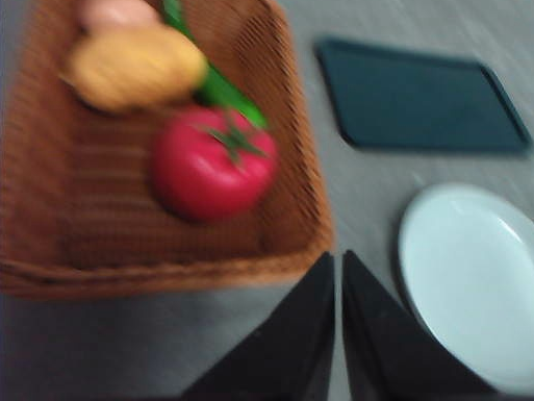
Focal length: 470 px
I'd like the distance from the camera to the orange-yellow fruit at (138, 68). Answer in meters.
0.338 m
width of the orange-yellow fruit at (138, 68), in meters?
0.062 m
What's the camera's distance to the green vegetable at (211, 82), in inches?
15.5 in
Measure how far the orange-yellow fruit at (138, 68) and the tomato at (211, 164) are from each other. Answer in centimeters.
10.0 cm
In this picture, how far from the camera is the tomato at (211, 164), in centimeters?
29.7 cm
